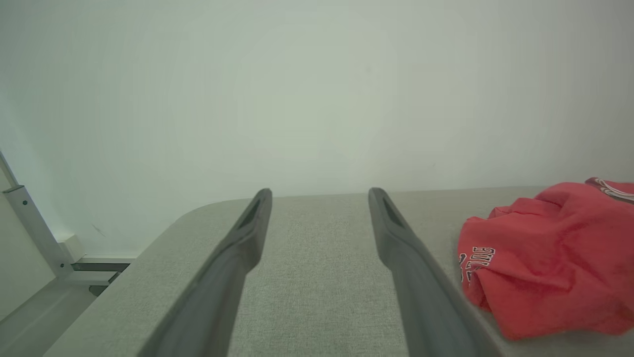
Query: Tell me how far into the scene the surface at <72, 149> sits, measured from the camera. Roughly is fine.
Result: That's 0.67 metres.
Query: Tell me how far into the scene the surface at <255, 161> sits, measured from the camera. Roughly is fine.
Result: That's 0.67 metres.
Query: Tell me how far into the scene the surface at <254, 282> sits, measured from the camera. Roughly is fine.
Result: That's 0.30 metres.
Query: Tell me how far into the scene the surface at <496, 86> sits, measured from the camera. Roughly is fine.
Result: That's 0.58 metres.
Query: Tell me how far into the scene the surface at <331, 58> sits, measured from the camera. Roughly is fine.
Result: That's 0.57 metres.
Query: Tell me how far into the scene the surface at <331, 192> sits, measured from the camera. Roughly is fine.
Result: That's 0.70 metres.
